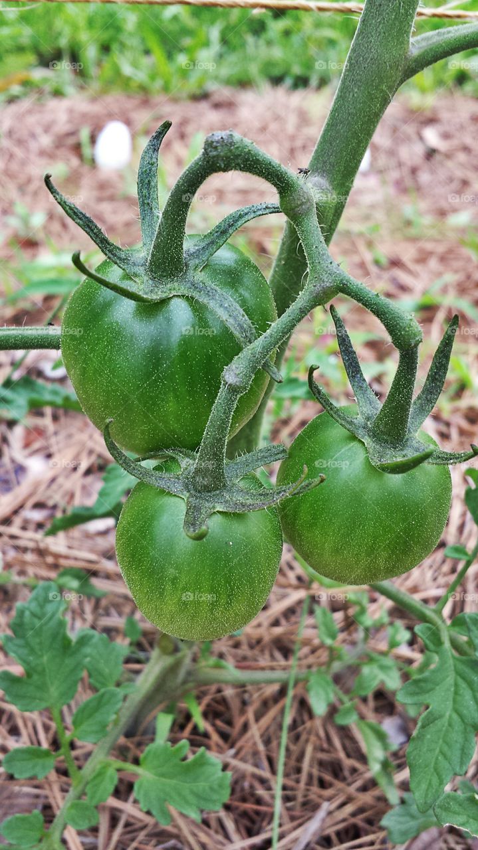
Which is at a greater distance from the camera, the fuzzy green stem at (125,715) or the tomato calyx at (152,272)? The fuzzy green stem
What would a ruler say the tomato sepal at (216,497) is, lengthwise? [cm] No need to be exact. 5 cm
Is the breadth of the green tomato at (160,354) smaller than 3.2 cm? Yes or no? No
